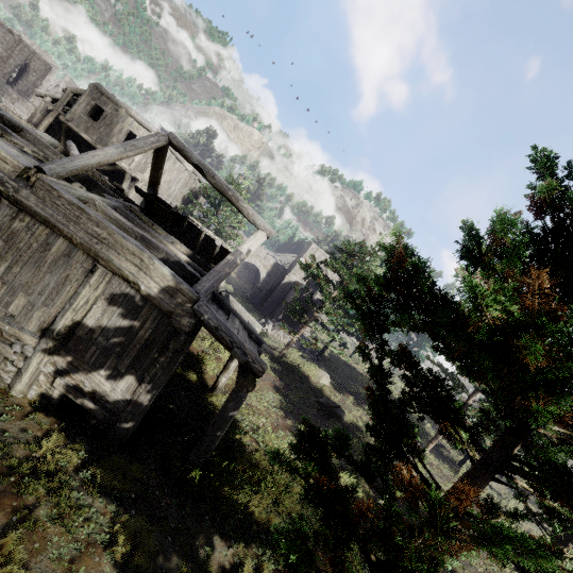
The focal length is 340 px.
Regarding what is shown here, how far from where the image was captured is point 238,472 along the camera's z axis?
29.4 ft

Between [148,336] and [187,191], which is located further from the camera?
[187,191]

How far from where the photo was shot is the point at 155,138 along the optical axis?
461 inches

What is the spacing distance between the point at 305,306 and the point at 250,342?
29.0 meters

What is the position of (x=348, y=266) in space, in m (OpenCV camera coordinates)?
(3.63, -1.14, 20.14)

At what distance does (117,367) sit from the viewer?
7.95m

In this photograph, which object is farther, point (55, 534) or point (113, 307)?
point (113, 307)

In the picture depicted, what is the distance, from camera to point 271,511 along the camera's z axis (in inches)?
354

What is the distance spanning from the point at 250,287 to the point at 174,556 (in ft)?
150

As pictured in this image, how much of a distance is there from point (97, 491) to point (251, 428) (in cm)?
650

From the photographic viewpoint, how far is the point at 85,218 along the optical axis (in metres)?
7.80

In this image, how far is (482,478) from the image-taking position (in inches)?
178

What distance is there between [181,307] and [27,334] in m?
3.51

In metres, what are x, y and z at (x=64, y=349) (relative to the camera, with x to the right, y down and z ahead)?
(-5.18, 1.48, 7.88)

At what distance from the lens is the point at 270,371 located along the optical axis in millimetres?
18241

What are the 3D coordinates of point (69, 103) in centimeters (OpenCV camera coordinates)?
(-1492, -1250, 2408)

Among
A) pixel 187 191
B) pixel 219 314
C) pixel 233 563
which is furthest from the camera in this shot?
pixel 187 191

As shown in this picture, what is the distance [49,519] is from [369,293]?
647 cm

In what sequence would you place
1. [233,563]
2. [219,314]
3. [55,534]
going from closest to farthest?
[55,534] → [233,563] → [219,314]

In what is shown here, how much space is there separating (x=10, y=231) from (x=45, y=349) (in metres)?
2.73

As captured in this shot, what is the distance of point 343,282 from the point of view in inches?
747

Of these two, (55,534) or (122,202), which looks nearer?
(55,534)

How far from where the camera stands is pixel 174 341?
8.10 m
